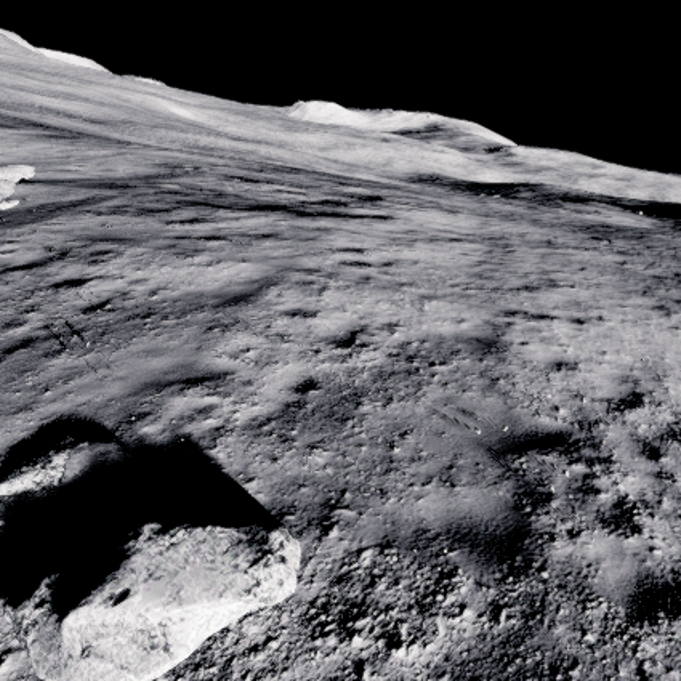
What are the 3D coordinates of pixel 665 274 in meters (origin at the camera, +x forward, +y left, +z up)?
(15.59, -10.16, 2.09)

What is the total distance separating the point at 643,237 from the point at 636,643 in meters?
24.7

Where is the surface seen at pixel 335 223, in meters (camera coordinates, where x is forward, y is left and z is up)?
(14.39, 0.13, 3.37)

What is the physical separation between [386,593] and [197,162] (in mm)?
20667

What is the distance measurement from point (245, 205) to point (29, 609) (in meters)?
12.8

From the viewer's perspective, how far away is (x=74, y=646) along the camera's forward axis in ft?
11.0

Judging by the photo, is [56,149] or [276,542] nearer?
[276,542]

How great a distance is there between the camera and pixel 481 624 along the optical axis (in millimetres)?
3809

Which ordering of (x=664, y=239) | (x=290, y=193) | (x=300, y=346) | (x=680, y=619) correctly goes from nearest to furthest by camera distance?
(x=680, y=619), (x=300, y=346), (x=290, y=193), (x=664, y=239)

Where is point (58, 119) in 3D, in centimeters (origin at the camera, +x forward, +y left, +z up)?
(5912, 3285, 2597)

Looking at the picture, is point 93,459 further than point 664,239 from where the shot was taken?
No

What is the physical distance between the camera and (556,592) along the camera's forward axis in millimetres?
3994

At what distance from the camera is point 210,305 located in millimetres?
8461

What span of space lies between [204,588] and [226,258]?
7473 millimetres

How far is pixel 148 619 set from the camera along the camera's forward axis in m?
3.51

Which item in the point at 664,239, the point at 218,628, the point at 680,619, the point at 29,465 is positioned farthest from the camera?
the point at 664,239

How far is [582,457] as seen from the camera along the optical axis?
221 inches

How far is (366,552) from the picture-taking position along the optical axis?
4.27m

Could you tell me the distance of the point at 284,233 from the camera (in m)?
12.6

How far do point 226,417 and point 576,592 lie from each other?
376 centimetres

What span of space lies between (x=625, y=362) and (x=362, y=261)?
551cm

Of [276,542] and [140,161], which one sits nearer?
[276,542]

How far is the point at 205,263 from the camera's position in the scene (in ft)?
32.5
